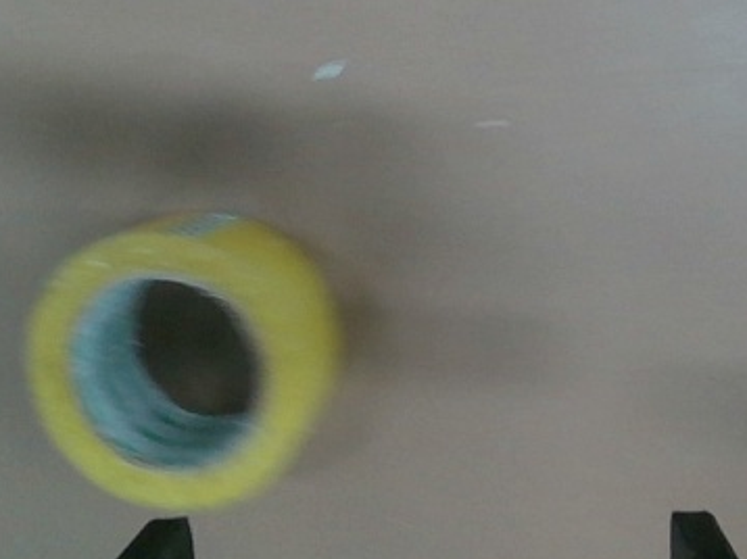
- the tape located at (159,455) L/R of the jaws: Left.
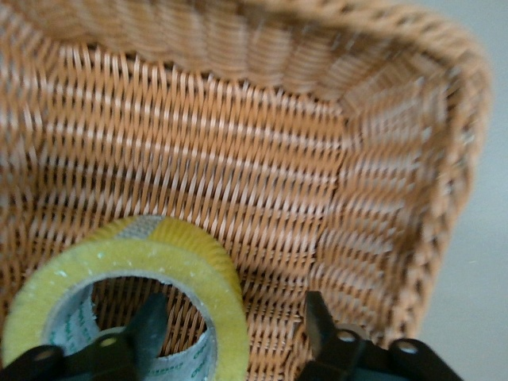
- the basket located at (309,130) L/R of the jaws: Right.
